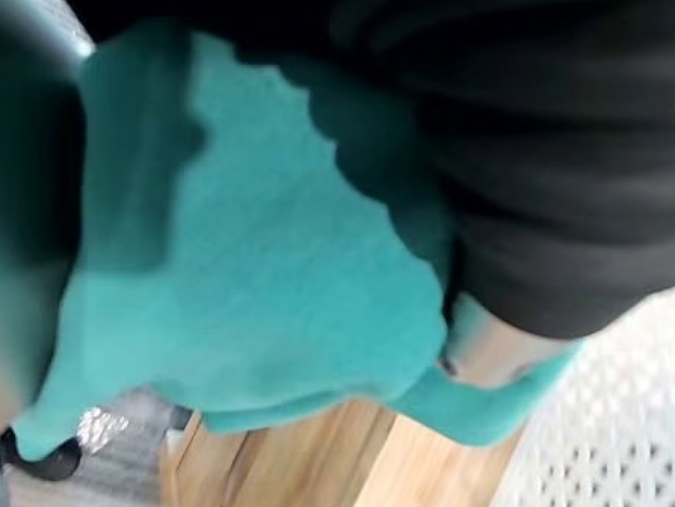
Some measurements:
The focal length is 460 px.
What's the depth to the teal cloth at (268, 278)?
A: 58.6 cm B: 13.8 cm C: 28.4 cm D: 6.7 cm
-> D
What's the camera's distance to point (23, 397)?
A: 3.4 cm B: 1.6 cm C: 7.3 cm
-> C
What is the Euclidean distance between the teal cloth at (268, 278) and point (36, 236)?
A: 3.3 cm B: 14.9 cm C: 7.0 cm
-> A
Checking: how far is point (227, 187) from point (221, 341)?
A: 2.7 cm B: 1.5 cm C: 0.8 cm
-> A
